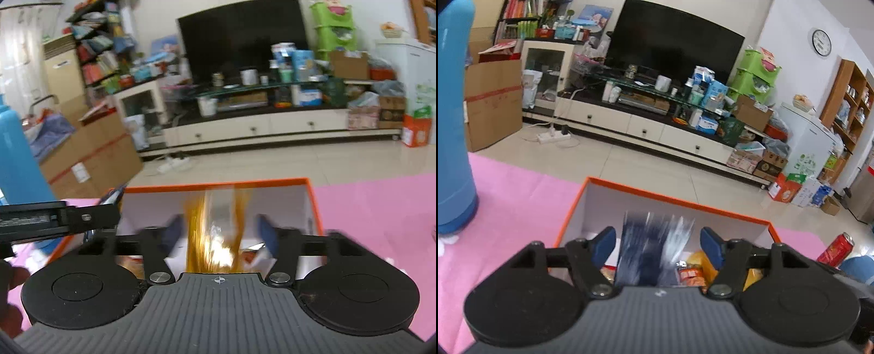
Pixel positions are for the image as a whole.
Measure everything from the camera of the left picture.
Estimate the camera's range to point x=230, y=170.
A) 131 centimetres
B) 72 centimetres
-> A)
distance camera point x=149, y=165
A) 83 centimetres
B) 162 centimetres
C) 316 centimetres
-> B)
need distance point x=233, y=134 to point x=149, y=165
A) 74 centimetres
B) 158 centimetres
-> A)
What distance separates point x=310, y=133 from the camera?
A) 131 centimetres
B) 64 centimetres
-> A)
